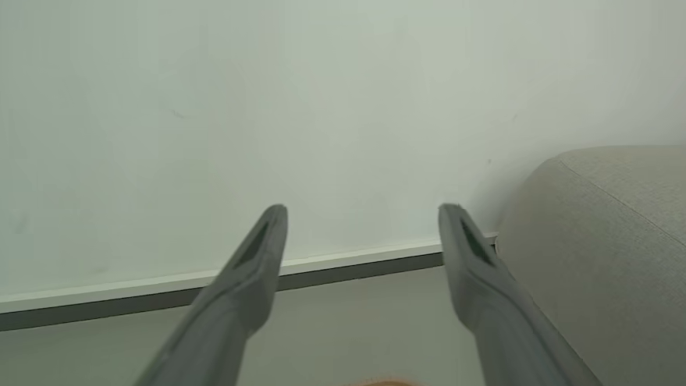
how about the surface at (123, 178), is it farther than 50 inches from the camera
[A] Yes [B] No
B
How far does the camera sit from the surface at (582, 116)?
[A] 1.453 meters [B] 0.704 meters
B
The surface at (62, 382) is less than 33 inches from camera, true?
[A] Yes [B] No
A
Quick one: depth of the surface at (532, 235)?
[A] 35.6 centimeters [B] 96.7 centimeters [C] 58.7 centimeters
C
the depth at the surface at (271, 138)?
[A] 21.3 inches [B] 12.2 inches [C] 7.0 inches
A
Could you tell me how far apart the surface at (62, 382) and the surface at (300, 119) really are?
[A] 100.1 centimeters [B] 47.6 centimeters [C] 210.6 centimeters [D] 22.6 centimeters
B
